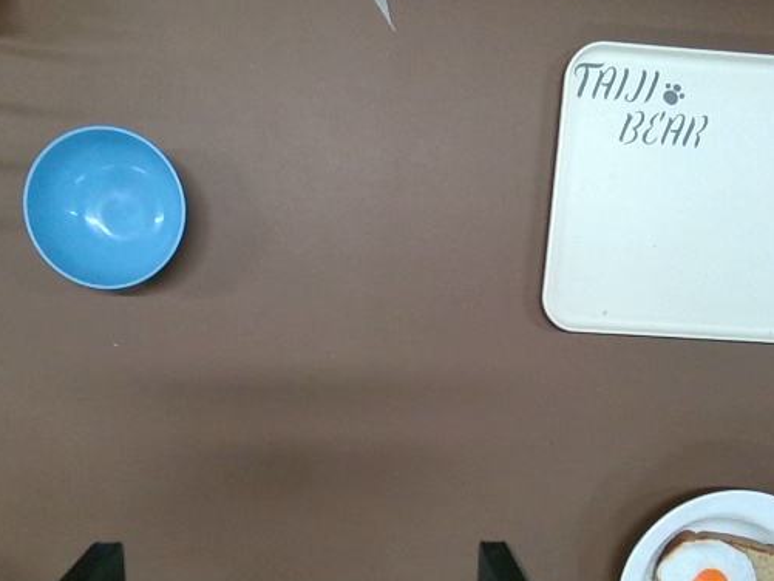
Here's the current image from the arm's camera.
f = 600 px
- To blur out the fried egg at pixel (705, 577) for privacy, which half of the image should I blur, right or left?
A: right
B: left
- A
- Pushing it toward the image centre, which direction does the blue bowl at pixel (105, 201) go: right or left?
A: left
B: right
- B
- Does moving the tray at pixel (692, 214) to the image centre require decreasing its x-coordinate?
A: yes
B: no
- A
